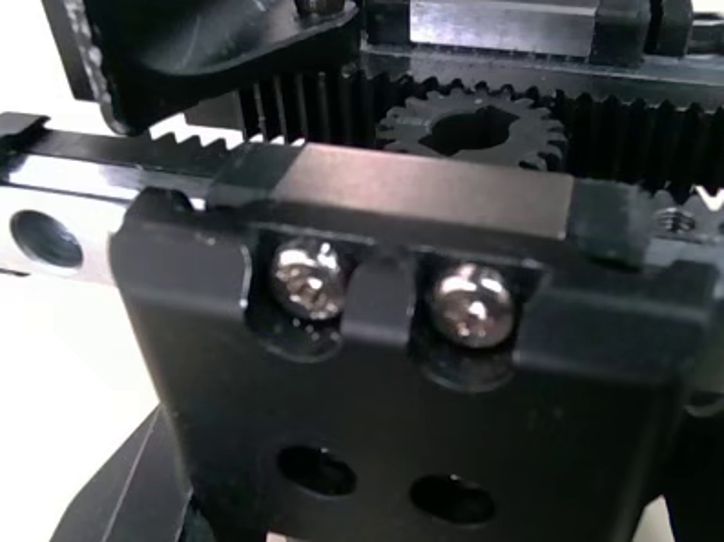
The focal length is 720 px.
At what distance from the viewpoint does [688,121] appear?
0.222ft

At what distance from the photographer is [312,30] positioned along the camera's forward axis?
70 mm

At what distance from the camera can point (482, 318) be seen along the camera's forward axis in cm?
4.8

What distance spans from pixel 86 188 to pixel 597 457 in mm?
44

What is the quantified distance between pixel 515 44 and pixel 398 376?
0.040m

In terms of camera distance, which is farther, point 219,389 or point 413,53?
point 413,53

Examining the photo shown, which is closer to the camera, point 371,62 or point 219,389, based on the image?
point 219,389

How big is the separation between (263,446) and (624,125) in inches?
1.77

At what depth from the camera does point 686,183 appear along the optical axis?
0.231ft

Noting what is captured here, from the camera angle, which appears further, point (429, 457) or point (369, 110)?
point (369, 110)

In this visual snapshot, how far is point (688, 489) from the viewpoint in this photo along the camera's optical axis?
0.244ft

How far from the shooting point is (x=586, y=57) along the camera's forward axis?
0.234 feet

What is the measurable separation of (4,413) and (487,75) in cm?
9.0

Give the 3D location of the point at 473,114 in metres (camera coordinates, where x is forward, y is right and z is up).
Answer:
(0.067, 0.010, 0.014)

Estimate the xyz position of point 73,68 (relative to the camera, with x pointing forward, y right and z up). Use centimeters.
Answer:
(6.9, -2.7, 1.9)

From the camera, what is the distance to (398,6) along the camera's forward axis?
0.073 meters

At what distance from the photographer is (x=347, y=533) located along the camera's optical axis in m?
0.058

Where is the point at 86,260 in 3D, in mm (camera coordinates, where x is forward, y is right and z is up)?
(63, -24, 1)

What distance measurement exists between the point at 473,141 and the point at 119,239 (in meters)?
0.033

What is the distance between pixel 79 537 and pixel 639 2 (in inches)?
2.79

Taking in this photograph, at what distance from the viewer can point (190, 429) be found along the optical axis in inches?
2.24
